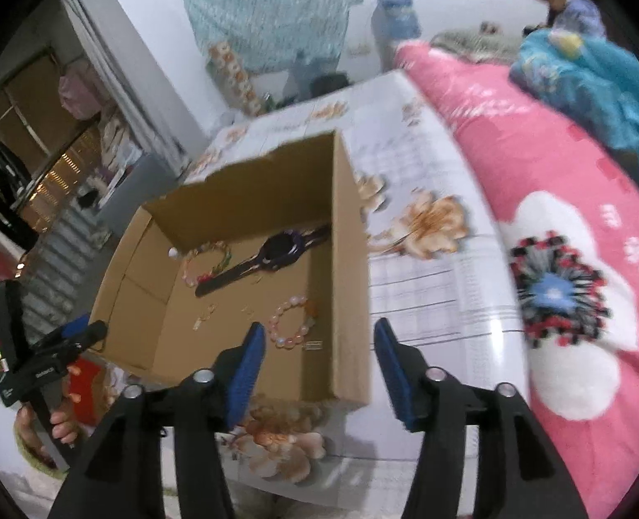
the black watch @ x=275, y=252 range from camera (millimetres)	291
the point at x=318, y=232 range from camera (millimetres)	299
the floral table @ x=428, y=273 range from camera (millimetres)	220
the point at x=513, y=203 range from camera (millimetres)	205
the point at x=197, y=125 range from camera (millimetres)	1560
